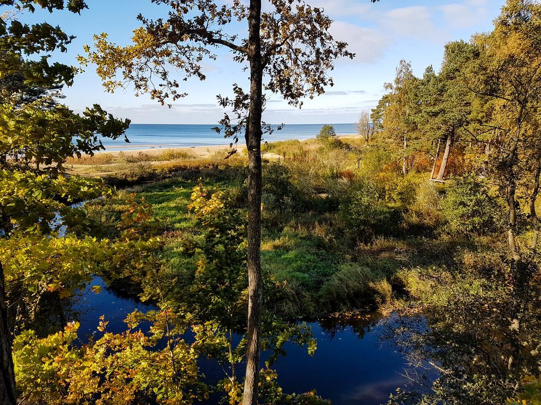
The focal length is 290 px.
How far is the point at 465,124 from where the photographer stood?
8.75 metres

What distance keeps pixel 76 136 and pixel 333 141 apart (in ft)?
109

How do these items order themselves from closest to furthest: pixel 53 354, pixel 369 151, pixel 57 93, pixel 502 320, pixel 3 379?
pixel 3 379
pixel 53 354
pixel 502 320
pixel 57 93
pixel 369 151

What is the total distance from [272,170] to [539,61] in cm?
1319

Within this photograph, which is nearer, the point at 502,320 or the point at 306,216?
the point at 502,320

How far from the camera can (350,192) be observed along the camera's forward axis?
1756cm

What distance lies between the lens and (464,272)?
21.2ft

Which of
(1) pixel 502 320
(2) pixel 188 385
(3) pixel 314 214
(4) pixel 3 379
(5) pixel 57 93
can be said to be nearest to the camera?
(4) pixel 3 379

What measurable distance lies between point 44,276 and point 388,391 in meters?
8.01

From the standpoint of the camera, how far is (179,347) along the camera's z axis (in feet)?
15.5

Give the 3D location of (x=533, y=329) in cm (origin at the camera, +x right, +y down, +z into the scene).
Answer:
(434, 211, 482)

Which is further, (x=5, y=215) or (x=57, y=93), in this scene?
(x=57, y=93)

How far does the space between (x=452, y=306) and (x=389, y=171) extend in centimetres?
1836

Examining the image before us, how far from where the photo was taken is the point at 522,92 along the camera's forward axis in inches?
254

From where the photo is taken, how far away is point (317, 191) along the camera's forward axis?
21891 mm

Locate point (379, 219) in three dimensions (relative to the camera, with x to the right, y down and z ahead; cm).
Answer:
(559, 88, 1495)

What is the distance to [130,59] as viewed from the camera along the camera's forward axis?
3.81 meters

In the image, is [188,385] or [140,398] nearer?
[140,398]

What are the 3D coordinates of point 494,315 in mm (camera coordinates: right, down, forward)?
(3896, 1973, 5082)

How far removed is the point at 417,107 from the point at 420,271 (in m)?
20.3

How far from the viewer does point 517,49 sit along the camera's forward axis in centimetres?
740

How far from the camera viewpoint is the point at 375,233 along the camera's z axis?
15.4 m

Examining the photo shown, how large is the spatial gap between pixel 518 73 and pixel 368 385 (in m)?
8.20
